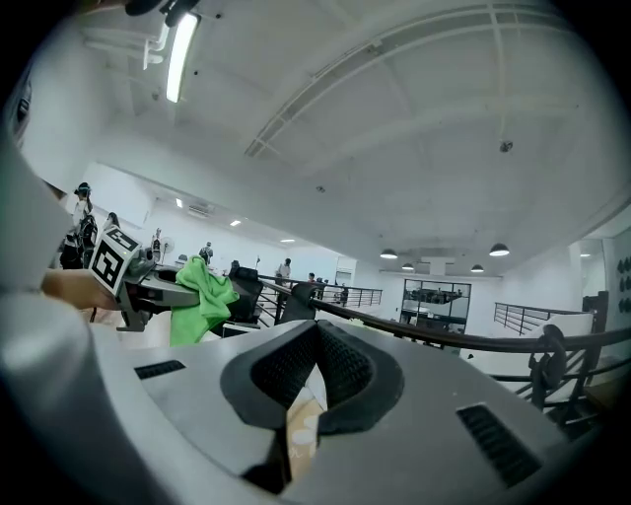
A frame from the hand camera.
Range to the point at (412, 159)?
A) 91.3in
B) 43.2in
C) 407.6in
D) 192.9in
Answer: A
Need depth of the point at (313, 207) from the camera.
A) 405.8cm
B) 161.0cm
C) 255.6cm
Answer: A
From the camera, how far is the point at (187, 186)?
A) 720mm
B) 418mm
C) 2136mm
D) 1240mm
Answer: C
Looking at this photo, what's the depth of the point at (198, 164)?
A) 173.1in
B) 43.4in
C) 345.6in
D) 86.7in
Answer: D
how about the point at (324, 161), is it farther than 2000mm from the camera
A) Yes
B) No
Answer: A
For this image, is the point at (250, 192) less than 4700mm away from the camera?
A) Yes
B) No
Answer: A
